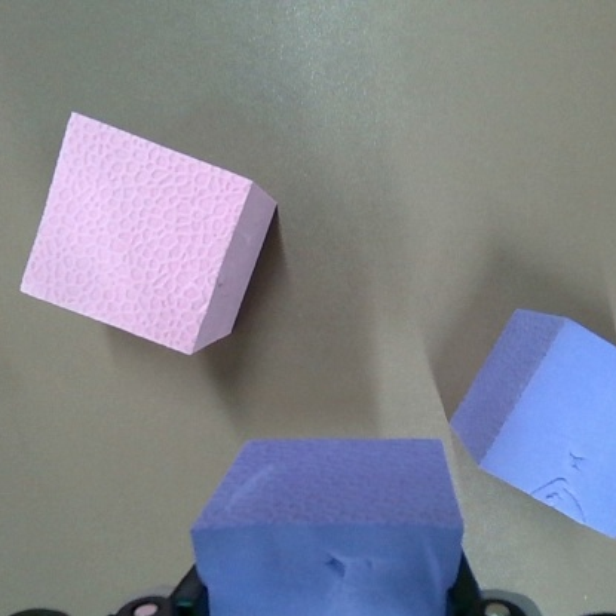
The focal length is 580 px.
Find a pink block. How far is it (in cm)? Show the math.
Pixel: (147, 230)
Edge pixels: (112, 325), (178, 151)
Size in pixels = √((178 − 112)² + (325 − 151)²) = 186 px
Actual size ≈ 6.0 cm
Distance from the camera = focal length × actual size / size in pixels = 580 × 6.0 / 186 = 18.7 cm
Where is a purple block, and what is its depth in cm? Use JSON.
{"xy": [327, 579], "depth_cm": 12.5}
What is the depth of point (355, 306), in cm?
25.3
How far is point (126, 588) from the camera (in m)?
0.269
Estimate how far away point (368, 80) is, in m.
0.239
